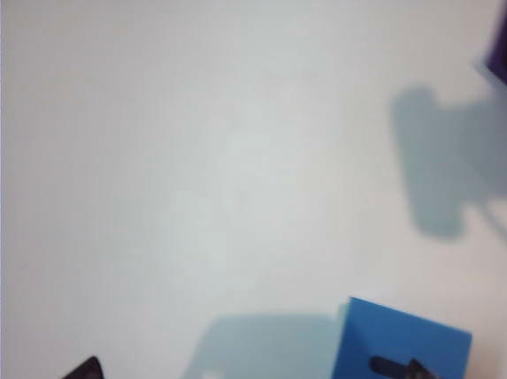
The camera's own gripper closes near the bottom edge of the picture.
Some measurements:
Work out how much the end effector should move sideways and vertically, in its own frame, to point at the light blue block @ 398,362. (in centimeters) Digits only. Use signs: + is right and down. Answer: [5.3, 5.4]
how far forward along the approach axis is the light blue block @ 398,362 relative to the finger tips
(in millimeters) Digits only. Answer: 50
